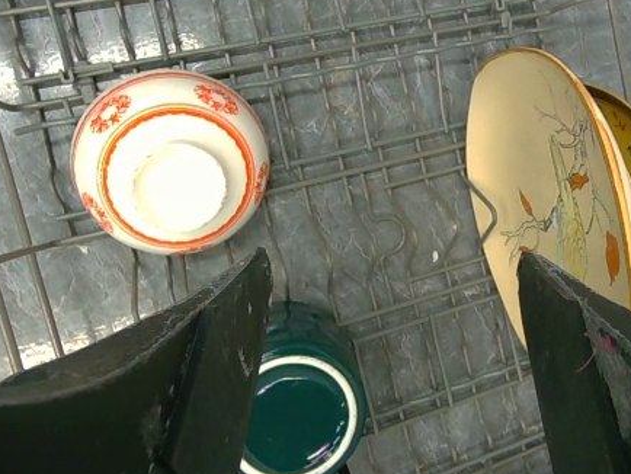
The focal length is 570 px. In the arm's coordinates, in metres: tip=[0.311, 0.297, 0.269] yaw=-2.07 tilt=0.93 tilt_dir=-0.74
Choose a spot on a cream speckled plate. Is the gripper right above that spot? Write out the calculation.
Cream speckled plate: at (544, 159)
Going straight down, the gripper lands at: (284, 233)
Error right in the picture ≈ 0.137 m
Error up in the picture ≈ 0.044 m
Picture right, in the arm's axes = (cos(yaw), sin(yaw)) = (cos(-2.07), sin(-2.07)) = (-0.479, -0.878)
Picture up, in the arm's axes = (-sin(yaw), cos(yaw)) = (0.878, -0.479)
Move = error right × picture right + error up × picture up = 0.137 × (-0.479, -0.878) + 0.044 × (0.878, -0.479) = (-0.027, -0.141) m
Target = tip + move = (0.311, 0.297) + (-0.027, -0.141) = (0.284, 0.156) m
Distance to move = √((-0.027)² + (-0.141)²) = 0.144 m
Lined up (within 0.02 m)? 0.144 ≥ 0.02, so no
